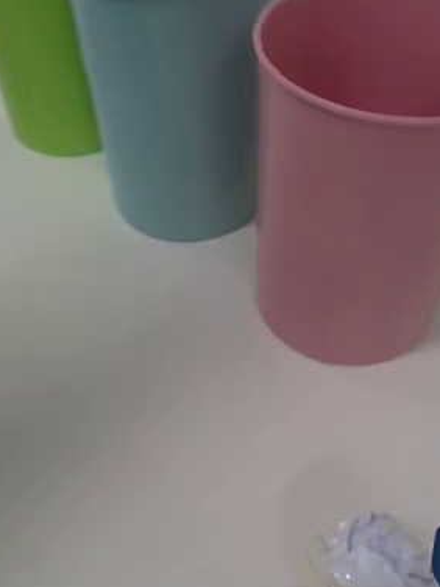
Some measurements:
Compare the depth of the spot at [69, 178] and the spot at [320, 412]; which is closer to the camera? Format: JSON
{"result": "spot at [320, 412]"}
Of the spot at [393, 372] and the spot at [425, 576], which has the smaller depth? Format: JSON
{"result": "spot at [425, 576]"}
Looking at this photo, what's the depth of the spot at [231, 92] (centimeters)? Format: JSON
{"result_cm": 47.9}
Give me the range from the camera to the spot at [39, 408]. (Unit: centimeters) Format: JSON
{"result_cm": 46.2}
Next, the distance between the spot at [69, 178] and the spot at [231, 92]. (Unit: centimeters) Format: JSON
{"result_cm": 23.3}
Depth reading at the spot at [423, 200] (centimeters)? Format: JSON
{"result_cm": 35.8}
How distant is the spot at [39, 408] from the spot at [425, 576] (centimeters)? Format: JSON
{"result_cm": 29.7}
